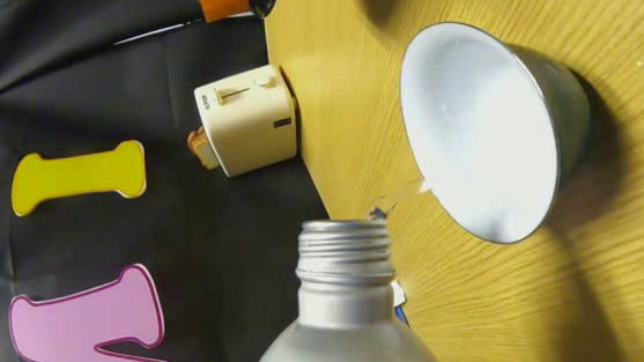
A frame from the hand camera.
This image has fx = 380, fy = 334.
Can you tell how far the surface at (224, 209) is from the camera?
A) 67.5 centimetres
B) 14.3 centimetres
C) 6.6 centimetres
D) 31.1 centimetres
A
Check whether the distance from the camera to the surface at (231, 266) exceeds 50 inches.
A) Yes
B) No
B
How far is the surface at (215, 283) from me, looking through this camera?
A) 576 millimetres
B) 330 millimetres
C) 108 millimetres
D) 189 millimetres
A
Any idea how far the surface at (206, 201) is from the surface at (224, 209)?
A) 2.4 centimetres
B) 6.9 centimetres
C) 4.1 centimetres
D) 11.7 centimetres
C
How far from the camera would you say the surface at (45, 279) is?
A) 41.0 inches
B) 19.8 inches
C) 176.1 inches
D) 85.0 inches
B
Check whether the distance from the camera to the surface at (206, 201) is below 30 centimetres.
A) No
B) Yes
A
